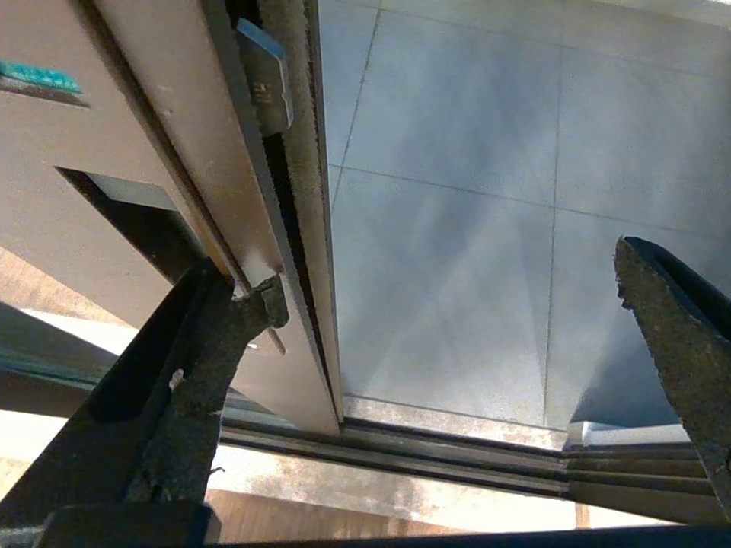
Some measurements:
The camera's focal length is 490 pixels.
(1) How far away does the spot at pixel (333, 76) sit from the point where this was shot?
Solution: The camera is 139.1 cm from the spot at pixel (333, 76).
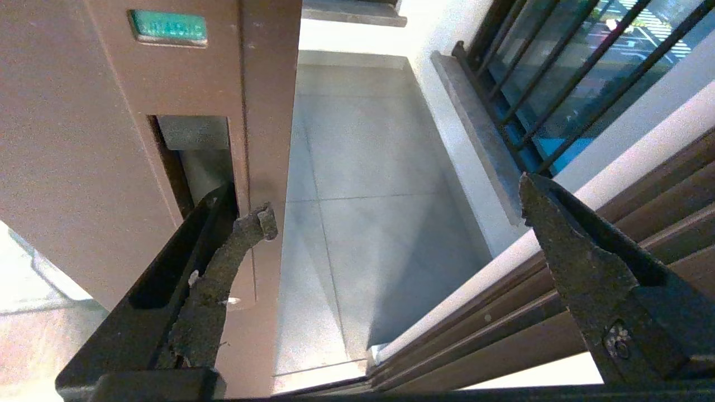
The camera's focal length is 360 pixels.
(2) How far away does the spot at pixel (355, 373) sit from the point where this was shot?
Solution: The camera is 110.6 cm from the spot at pixel (355, 373).
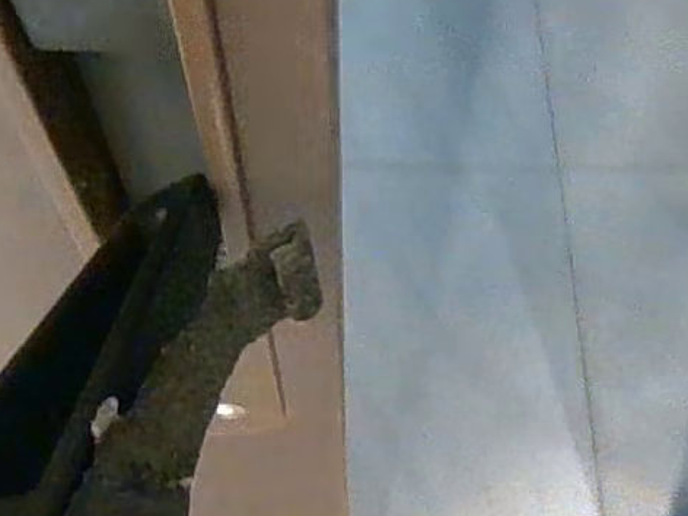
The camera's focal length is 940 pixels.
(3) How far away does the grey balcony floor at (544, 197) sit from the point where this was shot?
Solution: The camera is 131.5 cm from the grey balcony floor at (544, 197).
